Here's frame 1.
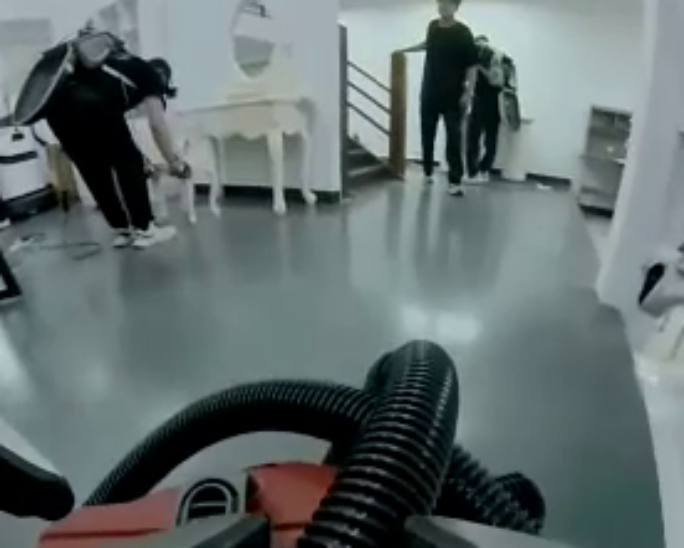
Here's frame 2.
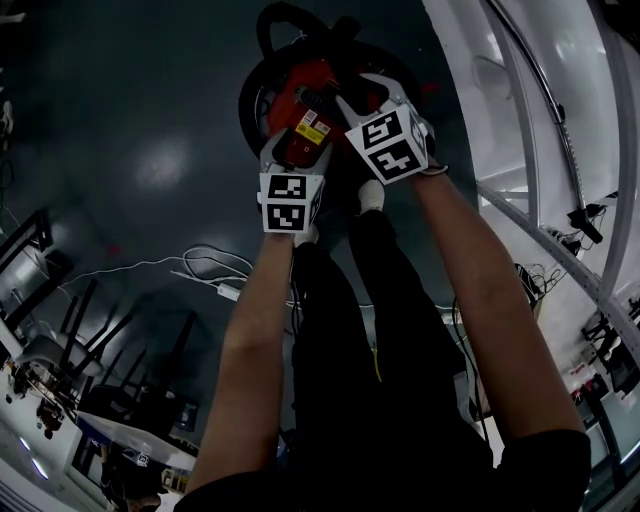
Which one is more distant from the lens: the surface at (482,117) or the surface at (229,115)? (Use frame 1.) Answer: the surface at (482,117)
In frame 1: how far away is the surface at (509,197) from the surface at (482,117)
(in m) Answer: 0.89 m
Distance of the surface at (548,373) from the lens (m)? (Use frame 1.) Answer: 0.95 m
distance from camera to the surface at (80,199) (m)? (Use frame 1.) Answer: 3.43 m
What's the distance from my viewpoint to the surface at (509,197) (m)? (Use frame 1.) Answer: 3.43 m
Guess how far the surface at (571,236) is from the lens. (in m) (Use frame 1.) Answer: 2.25 m
